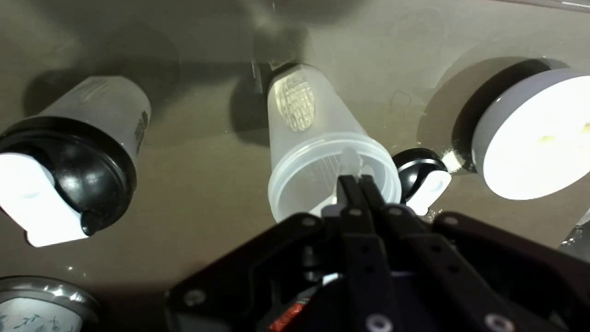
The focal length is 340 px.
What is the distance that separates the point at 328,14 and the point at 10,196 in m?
0.295

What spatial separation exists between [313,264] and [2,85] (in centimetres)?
37.3

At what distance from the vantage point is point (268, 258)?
0.327 ft

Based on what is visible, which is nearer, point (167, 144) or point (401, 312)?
point (401, 312)

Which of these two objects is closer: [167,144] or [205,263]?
[167,144]

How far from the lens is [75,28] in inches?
12.14

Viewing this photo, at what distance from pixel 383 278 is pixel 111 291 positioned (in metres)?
0.562

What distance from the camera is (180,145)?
394 mm

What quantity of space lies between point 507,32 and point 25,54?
487 mm

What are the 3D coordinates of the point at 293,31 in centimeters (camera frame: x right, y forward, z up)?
(-0.4, 33.8, 13.5)

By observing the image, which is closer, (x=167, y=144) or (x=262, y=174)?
(x=167, y=144)

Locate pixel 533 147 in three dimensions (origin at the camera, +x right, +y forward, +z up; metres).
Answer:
(0.298, 0.427, 0.024)

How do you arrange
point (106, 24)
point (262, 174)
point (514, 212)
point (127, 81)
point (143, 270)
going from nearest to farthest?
point (106, 24)
point (127, 81)
point (262, 174)
point (143, 270)
point (514, 212)

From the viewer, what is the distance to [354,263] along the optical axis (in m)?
0.091

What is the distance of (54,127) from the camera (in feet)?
0.745

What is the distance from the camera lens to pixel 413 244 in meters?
0.101

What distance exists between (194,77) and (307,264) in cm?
28.3

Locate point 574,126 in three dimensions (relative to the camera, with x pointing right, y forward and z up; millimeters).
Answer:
(324, 396, 47)

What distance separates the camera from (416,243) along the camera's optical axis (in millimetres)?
101

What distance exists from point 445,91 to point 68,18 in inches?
15.62

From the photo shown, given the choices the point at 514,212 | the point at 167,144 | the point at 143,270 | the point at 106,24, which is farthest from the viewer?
the point at 514,212

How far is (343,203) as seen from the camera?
0.147 m

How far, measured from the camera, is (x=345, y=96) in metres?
0.387
